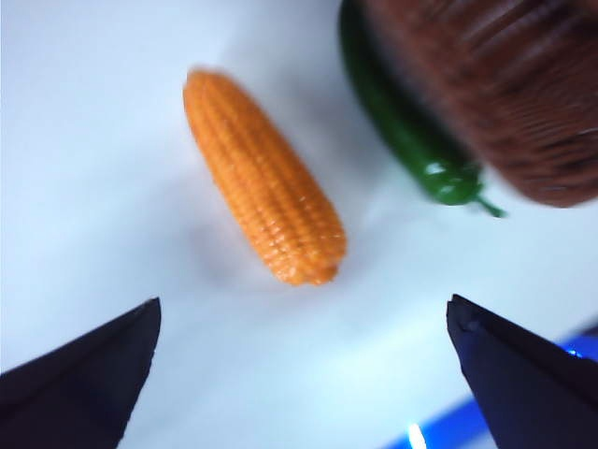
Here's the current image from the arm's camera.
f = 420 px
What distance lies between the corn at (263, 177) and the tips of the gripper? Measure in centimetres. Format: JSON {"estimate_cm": 9.2}
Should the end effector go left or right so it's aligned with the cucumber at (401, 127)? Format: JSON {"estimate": "right"}
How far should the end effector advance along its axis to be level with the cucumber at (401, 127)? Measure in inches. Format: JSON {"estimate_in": 4.9}
